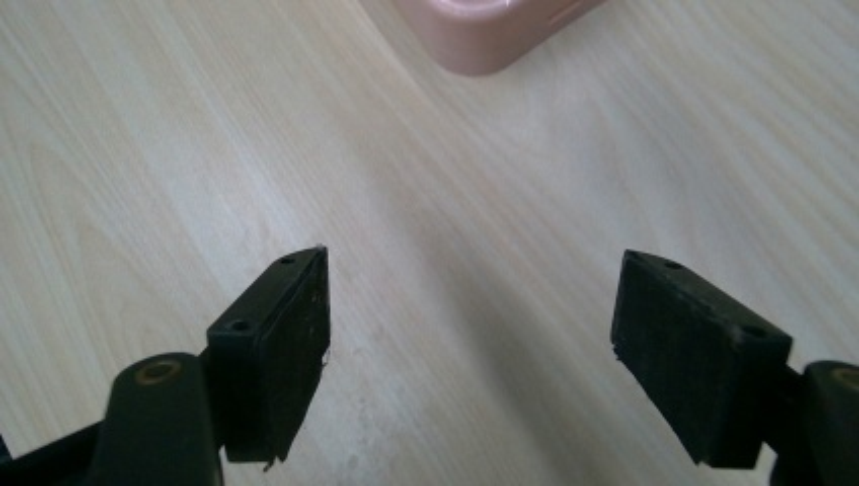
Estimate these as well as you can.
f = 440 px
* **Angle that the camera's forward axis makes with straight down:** 8 degrees
